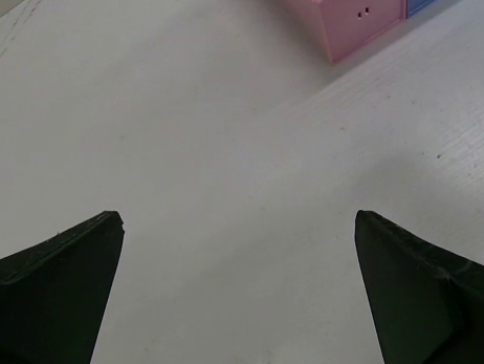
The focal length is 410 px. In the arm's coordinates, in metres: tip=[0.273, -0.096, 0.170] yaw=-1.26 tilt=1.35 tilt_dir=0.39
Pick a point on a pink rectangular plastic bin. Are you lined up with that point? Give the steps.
Pink rectangular plastic bin: at (368, 1)
Spot straight below the gripper: (317, 292)
Gap right in the image ≈ 0.064 m
Gap up in the image ≈ 0.202 m
Image right, in the arm's axes = (cos(yaw), sin(yaw)) = (cos(-1.26), sin(-1.26)) = (0.306, -0.952)
Image up, in the arm's axes = (-sin(yaw), cos(yaw)) = (0.952, 0.306)
Move = gap right × image right + gap up × image up = 0.064 × (0.306, -0.952) + 0.202 × (0.952, 0.306) = (0.212, 0.001) m
Goal = tip + move = (0.273, -0.096) + (0.212, 0.001) = (0.485, -0.095) m
Distance to move = √(0.212² + 0.001²) = 0.212 m
Lined up (within 0.02 m)? 0.212 ≥ 0.02, so no
